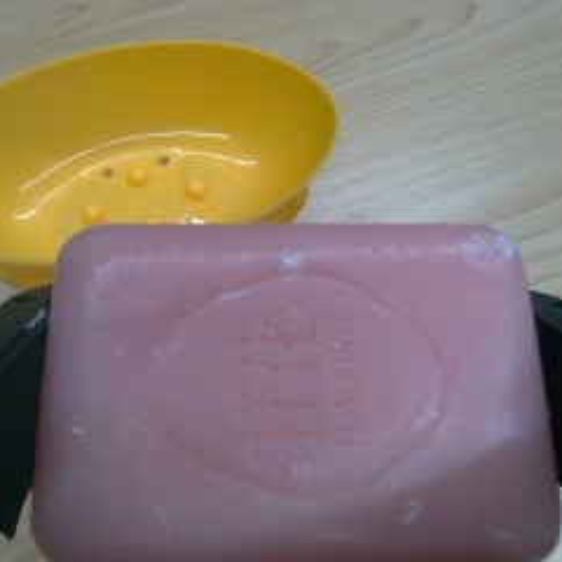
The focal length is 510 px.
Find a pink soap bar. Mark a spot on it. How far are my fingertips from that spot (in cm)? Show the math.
Where the fingertips would meet: at (275, 315), depth ≈ 11.4 cm
Pink soap bar: at (296, 415), depth ≈ 7.0 cm
Ahead = object depth - fingertip depth = 7.0 - 11.4 = -4.4 cm
Right of the fingertips ≈ -0.1 cm
Down from the fingertips ≈ 1.1 cm
Straight-line distance = √(ahead² + right² + down²) = √((-4.4)² + (-0.1)² + 1.1²) = 4.5 cm
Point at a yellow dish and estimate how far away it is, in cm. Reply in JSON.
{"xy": [174, 132], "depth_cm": 18.5}
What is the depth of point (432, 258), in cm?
7.6
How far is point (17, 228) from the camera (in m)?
0.169
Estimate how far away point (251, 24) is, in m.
0.248
